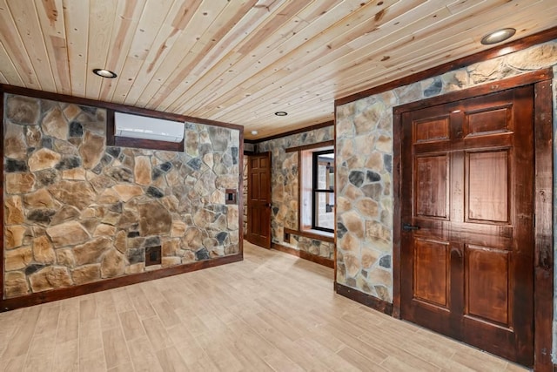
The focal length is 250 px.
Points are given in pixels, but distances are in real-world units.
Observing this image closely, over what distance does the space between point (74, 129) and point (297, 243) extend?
13.1ft

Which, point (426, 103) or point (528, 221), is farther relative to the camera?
point (426, 103)

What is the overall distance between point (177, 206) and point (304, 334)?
8.82 ft

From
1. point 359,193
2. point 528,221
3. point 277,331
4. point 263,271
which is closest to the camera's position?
point 528,221

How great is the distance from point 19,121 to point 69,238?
4.80 feet

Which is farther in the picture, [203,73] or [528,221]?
[203,73]

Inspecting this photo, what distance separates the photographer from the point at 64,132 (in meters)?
3.17

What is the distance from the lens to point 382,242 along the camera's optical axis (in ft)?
9.31

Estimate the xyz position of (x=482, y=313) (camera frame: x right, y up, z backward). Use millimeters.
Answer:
(1727, -1075, -2150)

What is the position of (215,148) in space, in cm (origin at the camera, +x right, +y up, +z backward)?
(-110, 66, -445)

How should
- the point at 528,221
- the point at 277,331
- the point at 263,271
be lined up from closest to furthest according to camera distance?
the point at 528,221 < the point at 277,331 < the point at 263,271

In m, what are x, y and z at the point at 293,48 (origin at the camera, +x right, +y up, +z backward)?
(0.12, 1.11, -2.04)

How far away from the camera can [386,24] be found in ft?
5.69

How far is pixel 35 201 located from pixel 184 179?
178 cm

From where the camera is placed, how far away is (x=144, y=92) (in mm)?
3064

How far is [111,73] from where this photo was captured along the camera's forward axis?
250 centimetres

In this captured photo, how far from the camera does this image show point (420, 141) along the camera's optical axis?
2.54 meters

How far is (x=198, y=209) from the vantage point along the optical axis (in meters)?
4.26

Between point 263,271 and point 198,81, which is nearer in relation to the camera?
point 198,81

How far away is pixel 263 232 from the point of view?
587cm

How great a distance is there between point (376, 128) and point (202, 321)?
2.81 meters

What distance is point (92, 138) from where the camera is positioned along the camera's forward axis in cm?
335

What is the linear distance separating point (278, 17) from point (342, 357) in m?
2.59
